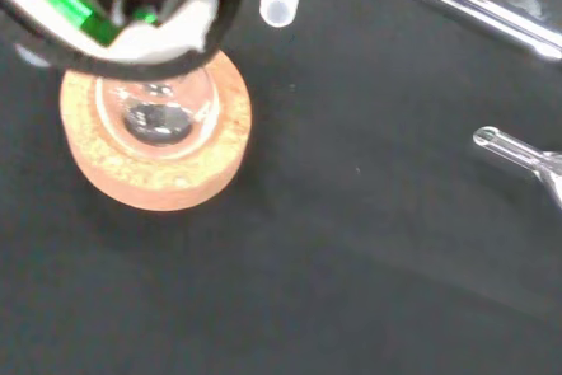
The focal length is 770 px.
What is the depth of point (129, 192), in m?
0.338
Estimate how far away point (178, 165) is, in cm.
33.7
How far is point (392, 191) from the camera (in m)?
0.394
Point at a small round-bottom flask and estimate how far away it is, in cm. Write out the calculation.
Pixel: (159, 145)
Endpoints: (70, 147), (251, 125)
Size in pixels = √((251 − 70)² + (147 − 125)²) = 182 px
Actual size ≈ 7.6 cm
Distance from the camera = focal length × actual size / size in pixels = 770 × 7.6 / 182 = 32.2 cm
